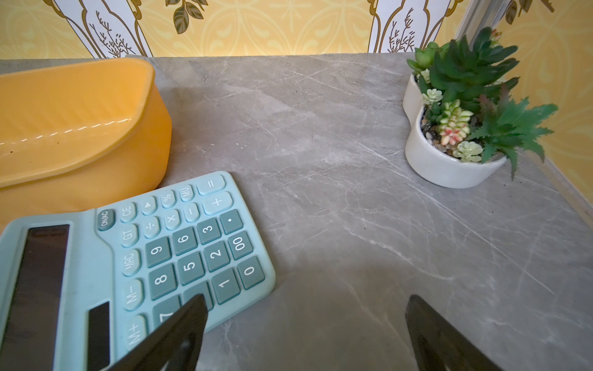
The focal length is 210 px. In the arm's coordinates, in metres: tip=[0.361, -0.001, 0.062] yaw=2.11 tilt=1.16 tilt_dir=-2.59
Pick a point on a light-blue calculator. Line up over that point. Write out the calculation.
Light-blue calculator: at (99, 271)
Going straight down, the gripper lands at: (301, 328)
Gap right in the picture ≈ -0.136 m
Gap up in the picture ≈ 0.026 m
Picture right, in the arm's axes = (cos(yaw), sin(yaw)) = (cos(2.11), sin(2.11)) = (-0.513, 0.858)
Picture up, in the arm's axes = (-sin(yaw), cos(yaw)) = (-0.858, -0.513)
Move = gap right * picture right + gap up * picture up = -0.136 * (-0.513, 0.858) + 0.026 * (-0.858, -0.513) = (0.047, -0.130) m
New position = tip + move = (0.361, -0.001) + (0.047, -0.130) = (0.408, -0.131) m
Distance to move = sqrt(0.047^2 + (-0.130)^2) = 0.138 m
Lined up before moving (within 0.02 m)? 0.138 >= 0.02, so no
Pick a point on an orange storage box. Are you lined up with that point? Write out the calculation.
Orange storage box: at (85, 119)
Going straight down, the gripper lands at: (301, 328)
Gap right in the picture ≈ -0.272 m
Gap up in the picture ≈ 0.202 m
Picture right, in the arm's axes = (cos(yaw), sin(yaw)) = (cos(2.11), sin(2.11)) = (-0.513, 0.858)
Picture up, in the arm's axes = (-sin(yaw), cos(yaw)) = (-0.858, -0.513)
Move = gap right * picture right + gap up * picture up = -0.272 * (-0.513, 0.858) + 0.202 * (-0.858, -0.513) = (-0.034, -0.337) m
New position = tip + move = (0.361, -0.001) + (-0.034, -0.337) = (0.327, -0.338) m
Distance to move = sqrt((-0.034)^2 + (-0.337)^2) = 0.339 m
Lined up (within 0.02 m)? 0.339 >= 0.02, so no
